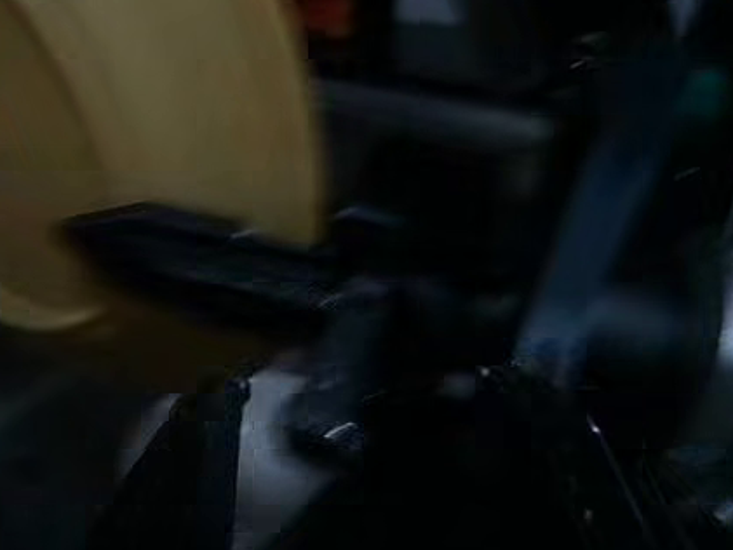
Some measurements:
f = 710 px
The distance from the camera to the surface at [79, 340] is 0.195 metres.
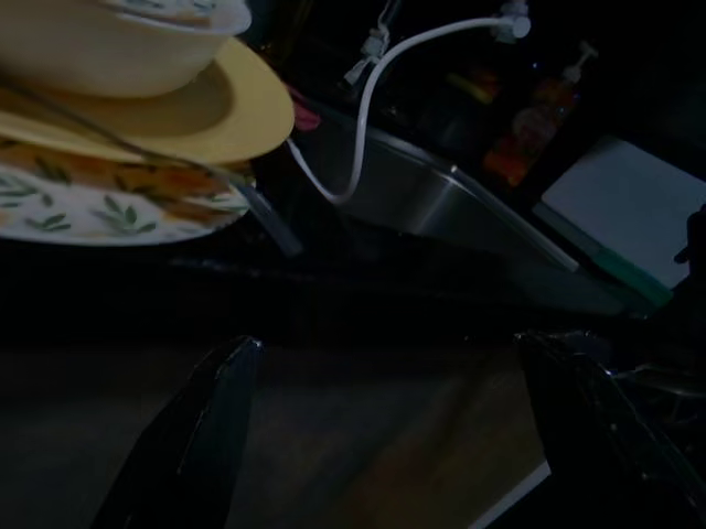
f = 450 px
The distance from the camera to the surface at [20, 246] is 0.137 metres.
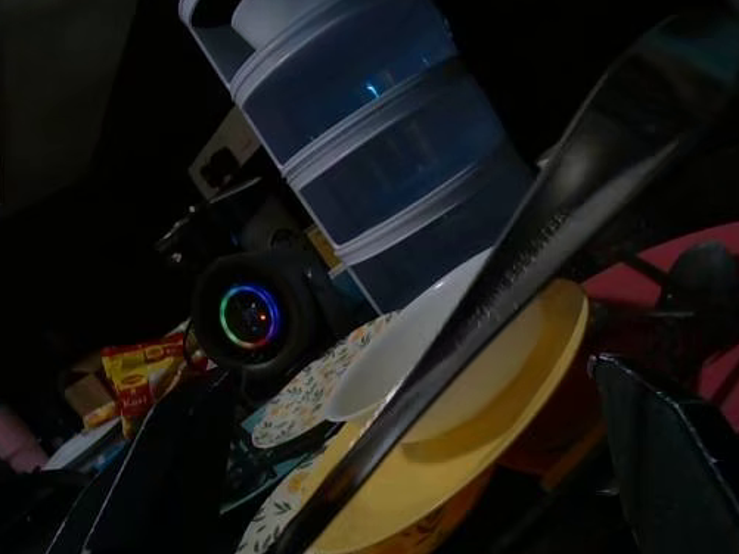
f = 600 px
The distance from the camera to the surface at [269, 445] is 0.530 metres.
